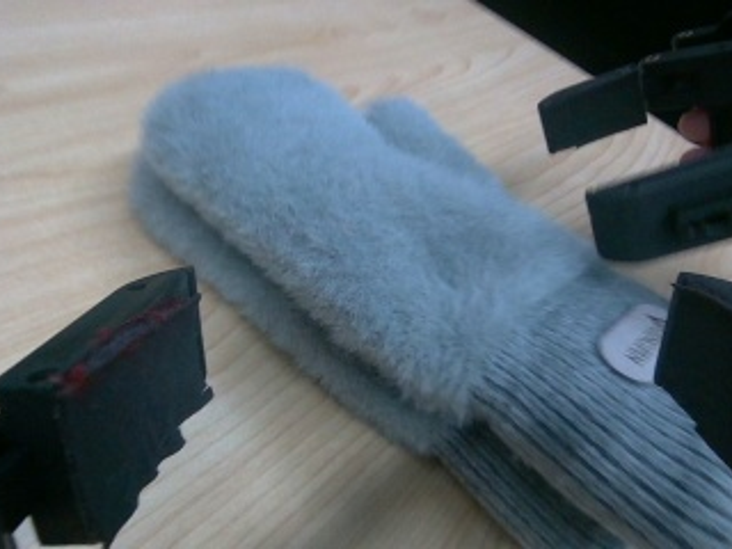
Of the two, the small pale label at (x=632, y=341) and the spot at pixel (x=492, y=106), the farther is the spot at pixel (x=492, y=106).
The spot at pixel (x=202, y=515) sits 0.14 m from the camera.
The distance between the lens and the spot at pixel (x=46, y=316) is 0.16 m.
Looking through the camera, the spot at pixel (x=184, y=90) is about 0.18 m away.
